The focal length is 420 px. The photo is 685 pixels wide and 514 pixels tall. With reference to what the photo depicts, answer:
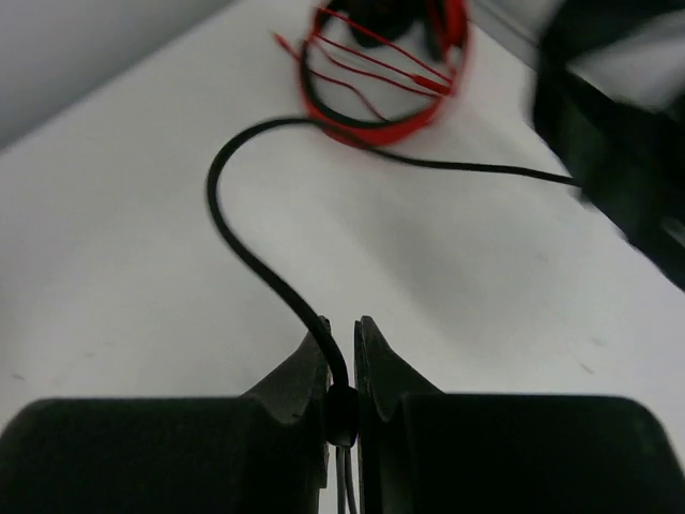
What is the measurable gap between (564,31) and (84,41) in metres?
0.596

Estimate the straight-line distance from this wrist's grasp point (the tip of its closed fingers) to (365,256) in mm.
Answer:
262

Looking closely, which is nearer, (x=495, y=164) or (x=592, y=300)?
(x=592, y=300)

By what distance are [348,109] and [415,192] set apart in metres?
0.123

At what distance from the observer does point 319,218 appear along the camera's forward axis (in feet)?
1.388

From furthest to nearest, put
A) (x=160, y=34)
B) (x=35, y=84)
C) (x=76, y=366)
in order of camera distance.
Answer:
(x=160, y=34), (x=35, y=84), (x=76, y=366)

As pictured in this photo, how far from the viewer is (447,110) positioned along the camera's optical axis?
17.99 inches

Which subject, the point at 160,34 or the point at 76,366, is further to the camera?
the point at 160,34

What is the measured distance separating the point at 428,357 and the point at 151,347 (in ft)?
0.835

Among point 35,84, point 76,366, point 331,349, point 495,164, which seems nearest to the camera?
point 331,349

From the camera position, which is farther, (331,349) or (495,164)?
(495,164)

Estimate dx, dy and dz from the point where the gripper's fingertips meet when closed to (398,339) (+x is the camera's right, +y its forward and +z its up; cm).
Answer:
(4.8, 23.4, -4.9)

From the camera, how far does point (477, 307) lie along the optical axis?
38.8 centimetres

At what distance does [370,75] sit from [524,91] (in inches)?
6.75

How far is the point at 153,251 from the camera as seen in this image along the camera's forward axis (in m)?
0.419

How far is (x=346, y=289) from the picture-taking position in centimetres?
39.9

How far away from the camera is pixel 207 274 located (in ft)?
1.342

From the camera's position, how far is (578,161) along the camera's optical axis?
142mm

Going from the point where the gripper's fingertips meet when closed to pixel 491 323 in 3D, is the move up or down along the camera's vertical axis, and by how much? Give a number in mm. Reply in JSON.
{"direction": "down", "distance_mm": 35}

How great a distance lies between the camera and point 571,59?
140 mm

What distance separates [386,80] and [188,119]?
0.225 m

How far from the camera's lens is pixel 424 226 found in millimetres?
416

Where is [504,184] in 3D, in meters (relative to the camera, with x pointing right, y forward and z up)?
(0.159, 0.427, 0.076)

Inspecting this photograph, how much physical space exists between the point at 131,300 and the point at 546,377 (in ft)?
1.281

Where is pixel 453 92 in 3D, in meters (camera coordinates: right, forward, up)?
(0.108, 0.430, 0.172)

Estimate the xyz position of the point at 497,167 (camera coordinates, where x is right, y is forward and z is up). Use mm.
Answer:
(154, 433, 95)

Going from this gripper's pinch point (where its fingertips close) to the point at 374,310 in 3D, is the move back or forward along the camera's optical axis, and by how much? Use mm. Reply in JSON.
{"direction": "forward", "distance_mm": 243}
